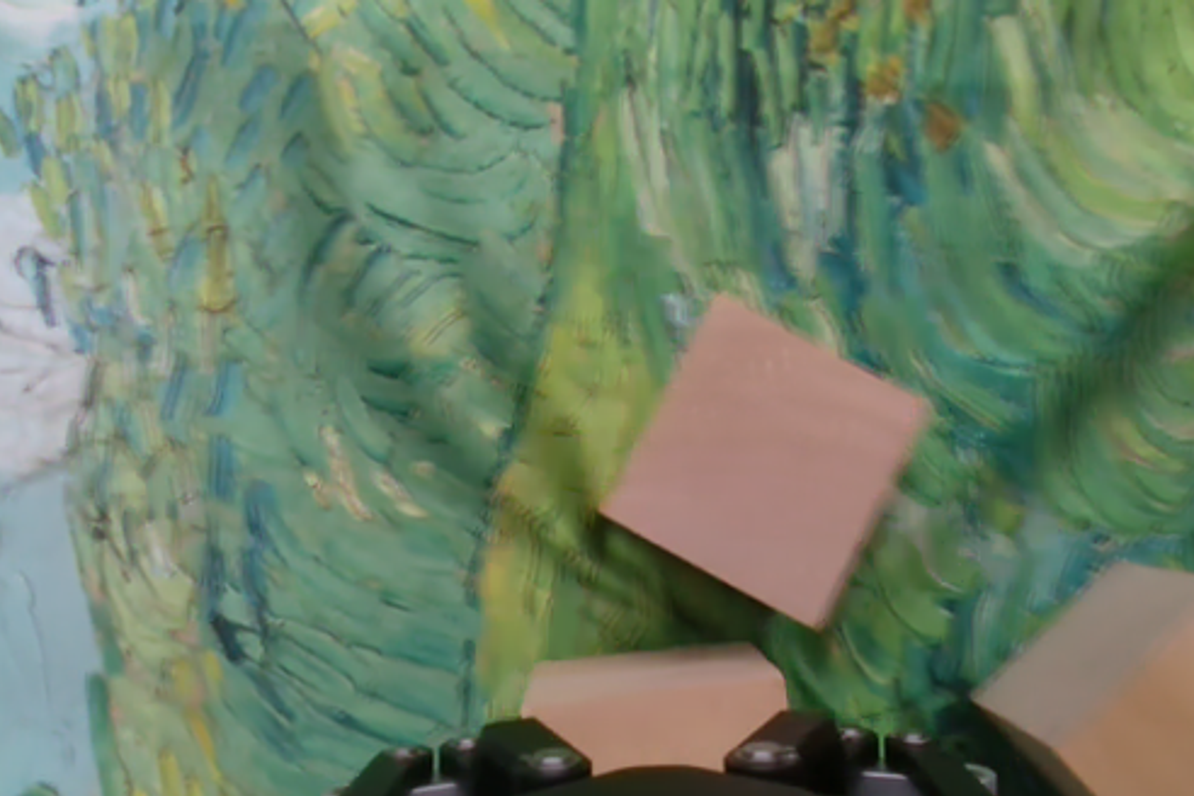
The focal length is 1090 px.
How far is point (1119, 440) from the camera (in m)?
0.319
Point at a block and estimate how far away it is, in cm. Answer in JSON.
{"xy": [753, 489], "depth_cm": 25.3}
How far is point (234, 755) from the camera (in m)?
0.297
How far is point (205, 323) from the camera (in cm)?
30.2
